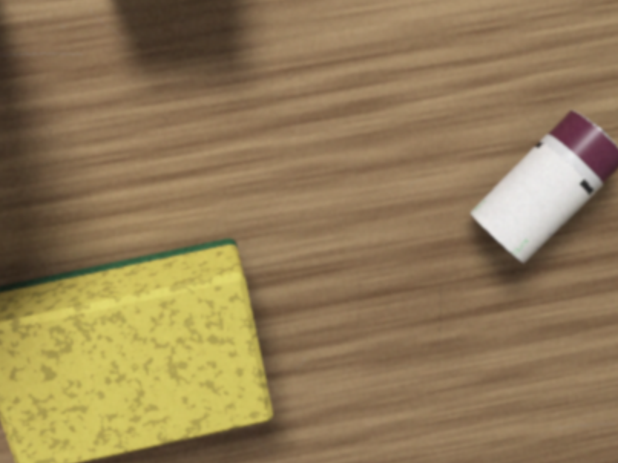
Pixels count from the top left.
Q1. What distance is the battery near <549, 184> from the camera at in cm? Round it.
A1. 31 cm.

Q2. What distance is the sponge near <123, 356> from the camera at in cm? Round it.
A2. 29 cm.

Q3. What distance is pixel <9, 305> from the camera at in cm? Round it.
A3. 29 cm.

